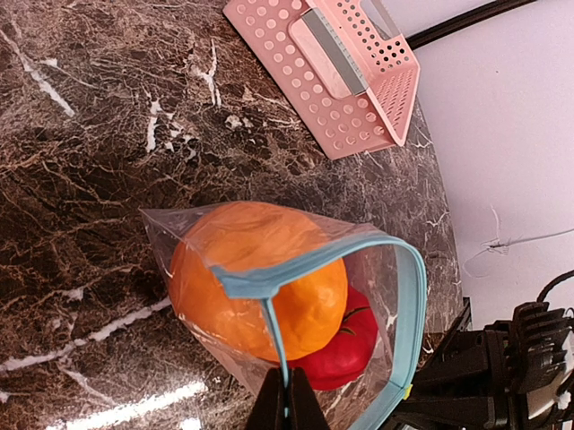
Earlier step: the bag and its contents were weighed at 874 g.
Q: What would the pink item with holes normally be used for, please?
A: Holding or storing small items.
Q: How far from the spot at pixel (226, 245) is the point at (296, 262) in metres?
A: 0.040
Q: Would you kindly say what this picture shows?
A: It shows a close view of an open, see-through bag holding rounded, colourful items on a dark, veined surface, with a pink basket close by.
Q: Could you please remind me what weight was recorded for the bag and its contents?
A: The recorded weight was 874 g.
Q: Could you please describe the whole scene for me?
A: A clear bag with a light blue edge lies open on a dark, marbled surface, with a large orange item and a red item inside it. A pink basket with holes sits nearby, next to a pale wall. Dark gripper parts are visible at the edges of the photo.
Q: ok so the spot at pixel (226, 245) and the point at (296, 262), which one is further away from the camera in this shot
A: spot at pixel (226, 245)
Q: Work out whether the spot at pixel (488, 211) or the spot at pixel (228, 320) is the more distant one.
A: spot at pixel (488, 211)
